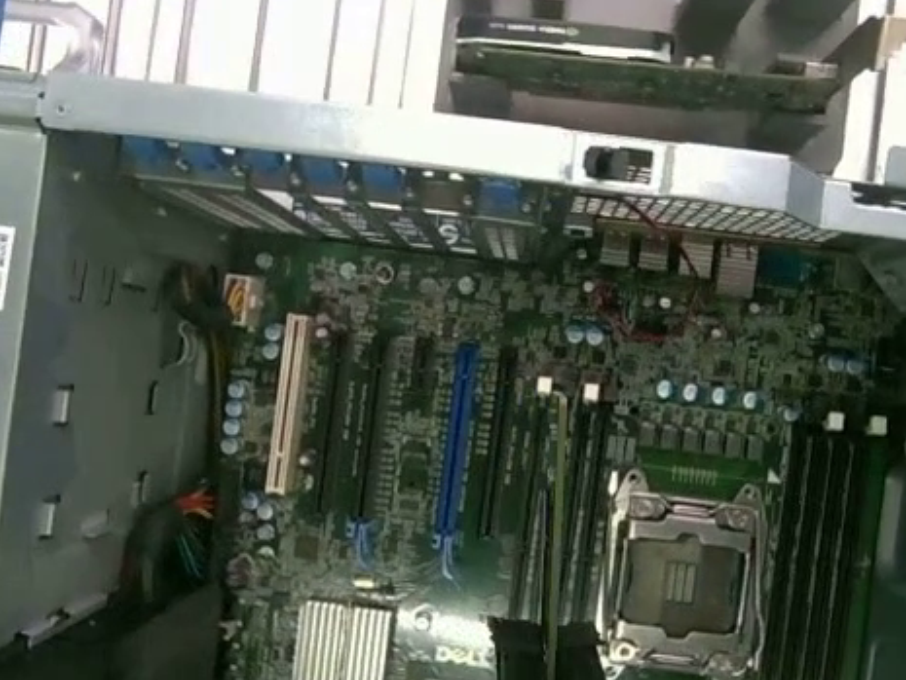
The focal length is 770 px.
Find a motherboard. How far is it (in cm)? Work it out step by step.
Position in the image: (616, 439)
Opposite edges: (227, 498), (878, 495)
Span in pixels = √((878 - 227)² + (498 - 495)²) = 651 px
Real span ≈ 31.4 cm
Distance = focal length × real span / span in pixels = 770 × 31.4 / 651 = 37.1 cm
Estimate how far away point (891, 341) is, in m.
0.37
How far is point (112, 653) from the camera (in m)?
0.27
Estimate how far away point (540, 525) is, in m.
0.37
